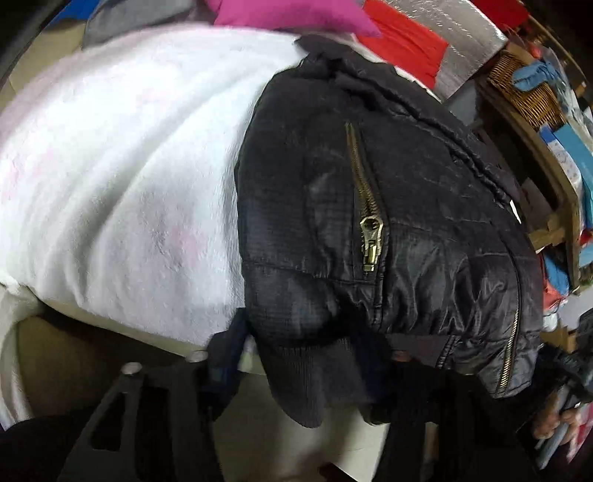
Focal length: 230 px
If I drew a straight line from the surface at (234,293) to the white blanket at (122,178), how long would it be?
0.12m
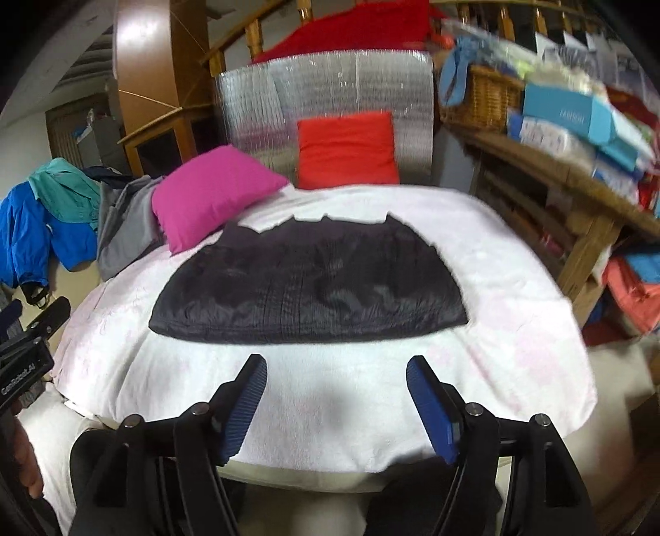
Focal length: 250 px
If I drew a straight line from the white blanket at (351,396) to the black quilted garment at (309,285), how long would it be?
0.16m
